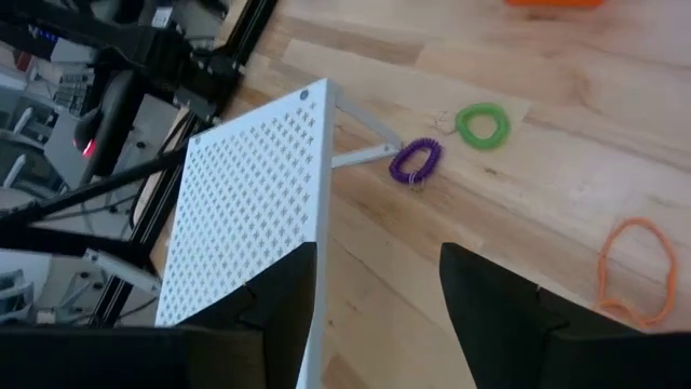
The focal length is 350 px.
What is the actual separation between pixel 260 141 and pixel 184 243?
0.143 meters

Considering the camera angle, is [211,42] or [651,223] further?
[211,42]

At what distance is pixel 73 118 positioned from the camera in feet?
3.338

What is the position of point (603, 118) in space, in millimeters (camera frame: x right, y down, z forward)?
(210, -63, 283)

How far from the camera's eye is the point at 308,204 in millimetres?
269

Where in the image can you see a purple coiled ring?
(416, 160)

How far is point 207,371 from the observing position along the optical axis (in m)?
0.041

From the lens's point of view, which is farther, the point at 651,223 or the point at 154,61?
the point at 154,61

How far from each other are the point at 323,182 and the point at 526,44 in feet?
0.805

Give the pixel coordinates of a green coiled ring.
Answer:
(483,123)

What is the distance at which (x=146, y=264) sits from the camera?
0.697m

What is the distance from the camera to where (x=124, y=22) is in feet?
2.886

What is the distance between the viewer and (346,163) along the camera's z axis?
44.0 centimetres

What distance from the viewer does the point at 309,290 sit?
92 millimetres

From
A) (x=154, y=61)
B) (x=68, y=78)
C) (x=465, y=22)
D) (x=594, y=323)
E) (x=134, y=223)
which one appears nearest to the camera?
(x=594, y=323)

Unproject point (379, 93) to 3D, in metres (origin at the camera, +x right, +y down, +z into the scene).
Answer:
(0.043, -0.128, 0.438)

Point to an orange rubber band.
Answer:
(638, 269)

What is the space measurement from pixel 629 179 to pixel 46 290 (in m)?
3.966

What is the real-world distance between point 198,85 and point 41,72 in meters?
3.973

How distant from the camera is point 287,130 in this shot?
12.14 inches
